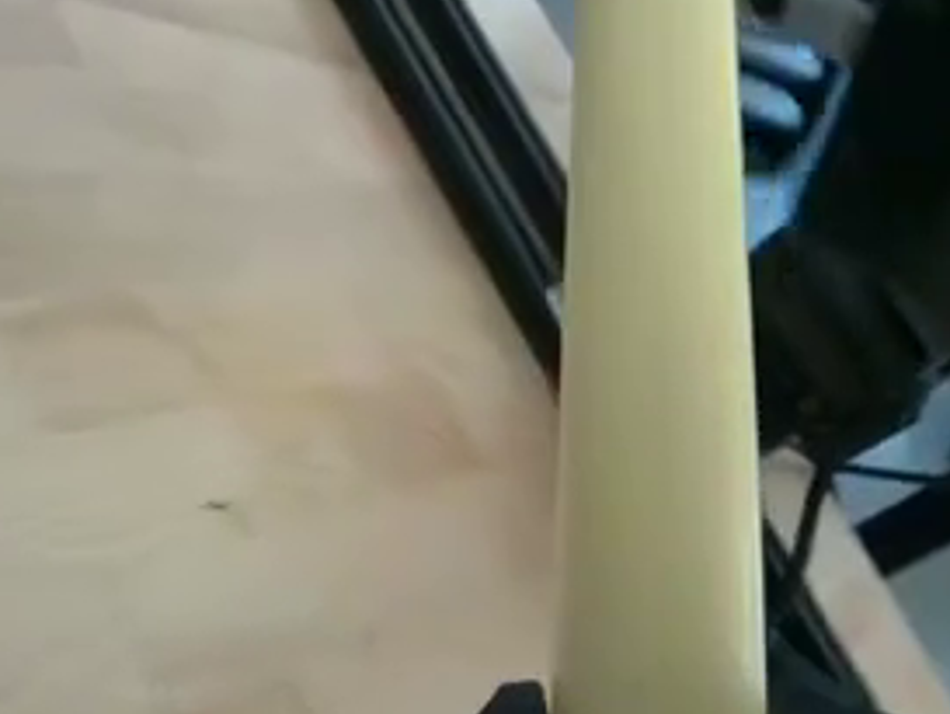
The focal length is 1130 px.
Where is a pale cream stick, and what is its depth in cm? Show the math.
Pixel: (659, 628)
Edge pixels: (561, 482), (756, 482)
Span in pixels = 756 - 561 = 195 px
Physical span: about 1.7 cm
Distance from the camera = focal length * physical span / span in pixels = 1130 * 1.7 / 195 = 9.9 cm
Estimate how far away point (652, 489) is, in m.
0.094
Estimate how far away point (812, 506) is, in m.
0.559
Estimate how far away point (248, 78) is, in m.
0.472
